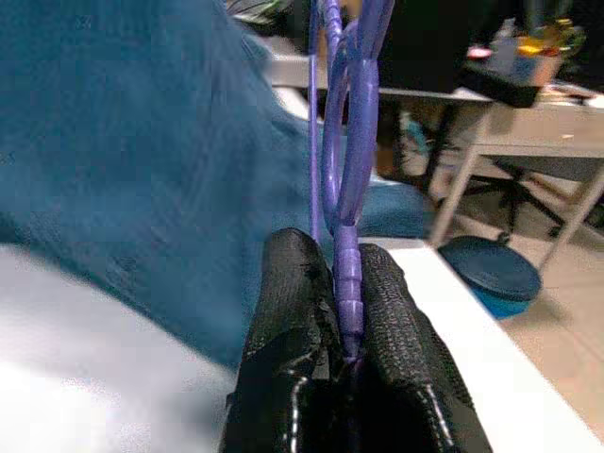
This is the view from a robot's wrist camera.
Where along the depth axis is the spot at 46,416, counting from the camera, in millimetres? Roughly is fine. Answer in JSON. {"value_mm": 150}
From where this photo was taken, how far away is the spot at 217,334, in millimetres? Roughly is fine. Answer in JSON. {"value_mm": 179}
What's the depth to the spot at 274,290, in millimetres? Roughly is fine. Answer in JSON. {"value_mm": 67}
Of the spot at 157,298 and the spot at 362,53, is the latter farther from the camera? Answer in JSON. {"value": false}
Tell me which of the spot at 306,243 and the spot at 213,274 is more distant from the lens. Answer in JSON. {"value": "spot at 213,274"}
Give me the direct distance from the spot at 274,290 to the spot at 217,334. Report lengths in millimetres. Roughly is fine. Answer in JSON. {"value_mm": 125}
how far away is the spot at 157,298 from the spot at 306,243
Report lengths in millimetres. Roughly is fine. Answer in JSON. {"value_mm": 137}
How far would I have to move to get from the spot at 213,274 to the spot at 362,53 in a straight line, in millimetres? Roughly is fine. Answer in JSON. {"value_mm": 156}
